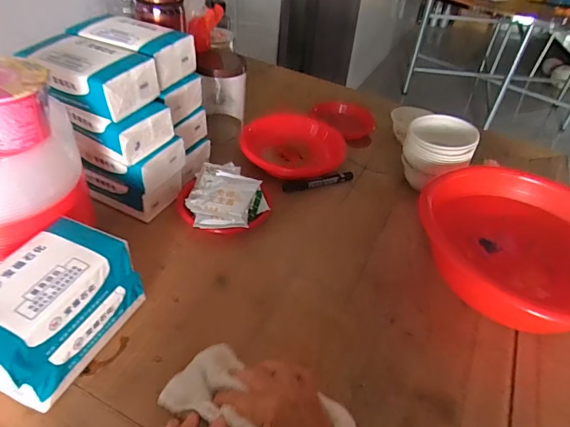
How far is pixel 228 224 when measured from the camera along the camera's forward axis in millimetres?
617

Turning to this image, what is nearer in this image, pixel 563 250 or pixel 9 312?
pixel 9 312

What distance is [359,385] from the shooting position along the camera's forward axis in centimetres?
47.2

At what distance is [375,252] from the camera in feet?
2.055

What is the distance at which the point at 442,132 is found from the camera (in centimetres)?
73.0

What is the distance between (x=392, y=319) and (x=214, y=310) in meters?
0.228

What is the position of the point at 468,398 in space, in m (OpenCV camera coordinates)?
(0.207, 0.209, 0.478)

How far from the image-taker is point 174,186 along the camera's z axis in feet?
2.214

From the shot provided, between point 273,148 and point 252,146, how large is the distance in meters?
0.038

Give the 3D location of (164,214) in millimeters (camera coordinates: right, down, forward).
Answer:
(-185, 2, 652)

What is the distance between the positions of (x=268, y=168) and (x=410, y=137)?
9.97 inches

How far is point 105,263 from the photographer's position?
438 mm

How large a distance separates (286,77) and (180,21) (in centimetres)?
44.2

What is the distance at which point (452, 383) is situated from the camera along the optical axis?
485 mm

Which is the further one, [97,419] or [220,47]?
[220,47]

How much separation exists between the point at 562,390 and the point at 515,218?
26.9 centimetres

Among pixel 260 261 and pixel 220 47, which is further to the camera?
pixel 220 47

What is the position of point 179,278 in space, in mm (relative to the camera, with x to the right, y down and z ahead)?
(-142, 87, 573)

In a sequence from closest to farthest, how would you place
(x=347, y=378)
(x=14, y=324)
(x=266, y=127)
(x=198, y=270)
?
(x=14, y=324) < (x=347, y=378) < (x=198, y=270) < (x=266, y=127)

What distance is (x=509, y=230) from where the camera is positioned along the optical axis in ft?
2.144

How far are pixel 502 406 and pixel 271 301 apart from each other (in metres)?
0.291

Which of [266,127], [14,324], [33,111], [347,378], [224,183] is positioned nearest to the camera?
[14,324]

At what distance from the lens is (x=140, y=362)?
0.480m
